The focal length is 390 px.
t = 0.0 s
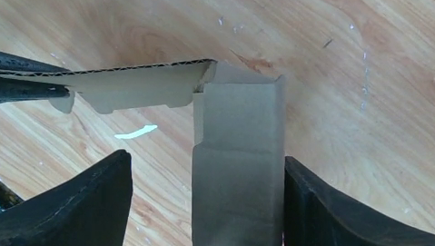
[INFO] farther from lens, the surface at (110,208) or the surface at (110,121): the surface at (110,121)
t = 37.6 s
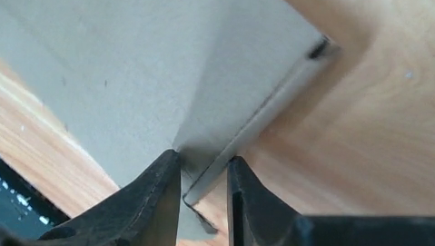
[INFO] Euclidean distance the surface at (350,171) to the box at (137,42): 9.6 centimetres
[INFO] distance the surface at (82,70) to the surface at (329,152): 11.2 centimetres
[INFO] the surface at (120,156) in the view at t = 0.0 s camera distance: 13.6 centimetres
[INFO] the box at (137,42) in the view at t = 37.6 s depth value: 15.5 centimetres
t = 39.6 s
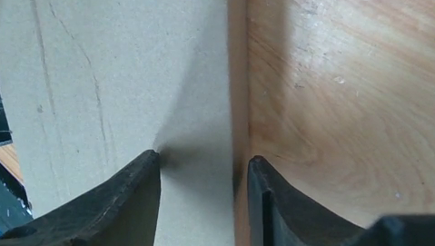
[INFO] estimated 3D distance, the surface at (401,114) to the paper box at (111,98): 10.1 centimetres
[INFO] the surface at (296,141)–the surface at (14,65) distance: 11.7 centimetres
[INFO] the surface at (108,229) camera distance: 8.1 centimetres
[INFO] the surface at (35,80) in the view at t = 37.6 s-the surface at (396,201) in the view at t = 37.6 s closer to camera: the surface at (396,201) in the view at t = 37.6 s
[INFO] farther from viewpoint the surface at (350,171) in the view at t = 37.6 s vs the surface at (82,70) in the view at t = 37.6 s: the surface at (82,70) in the view at t = 37.6 s
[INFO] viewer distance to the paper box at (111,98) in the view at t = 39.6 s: 14.6 centimetres
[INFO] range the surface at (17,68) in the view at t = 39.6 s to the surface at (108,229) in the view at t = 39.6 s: 10.7 centimetres
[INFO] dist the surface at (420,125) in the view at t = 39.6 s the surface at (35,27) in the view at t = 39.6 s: 14.0 centimetres
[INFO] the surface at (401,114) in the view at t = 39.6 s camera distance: 12.3 centimetres
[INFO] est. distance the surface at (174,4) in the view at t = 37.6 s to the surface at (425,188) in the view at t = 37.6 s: 10.9 centimetres
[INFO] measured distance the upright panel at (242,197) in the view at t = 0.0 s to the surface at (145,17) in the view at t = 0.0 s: 18.2 centimetres
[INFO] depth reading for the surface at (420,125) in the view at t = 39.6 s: 12.1 centimetres
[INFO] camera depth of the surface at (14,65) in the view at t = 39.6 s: 15.9 centimetres
